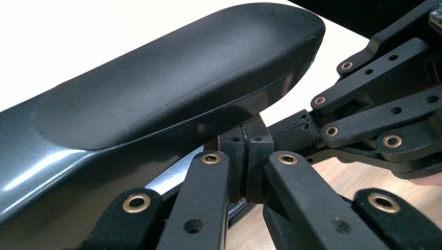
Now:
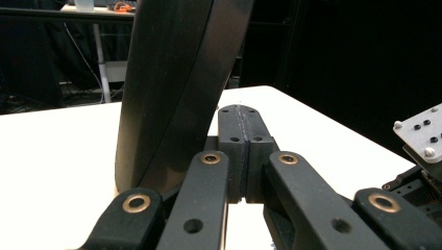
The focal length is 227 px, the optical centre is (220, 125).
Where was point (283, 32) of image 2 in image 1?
out of view
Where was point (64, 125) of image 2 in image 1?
out of view
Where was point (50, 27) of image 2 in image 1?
out of view
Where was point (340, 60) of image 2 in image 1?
out of view
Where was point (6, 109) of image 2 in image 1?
out of view
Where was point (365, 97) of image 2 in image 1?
out of view
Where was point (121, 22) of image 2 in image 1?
out of view
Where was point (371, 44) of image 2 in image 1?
out of view
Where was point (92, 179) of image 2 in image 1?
out of view
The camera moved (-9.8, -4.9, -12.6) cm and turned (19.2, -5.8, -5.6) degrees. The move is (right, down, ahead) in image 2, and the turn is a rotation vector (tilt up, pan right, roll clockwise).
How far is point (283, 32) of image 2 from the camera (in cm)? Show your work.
Same point in image 1: out of view, so can't triangulate
Depth ≈ 137.0 cm
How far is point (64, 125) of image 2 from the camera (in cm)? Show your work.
Same point in image 1: out of view, so can't triangulate
Depth ≈ 41.0 cm
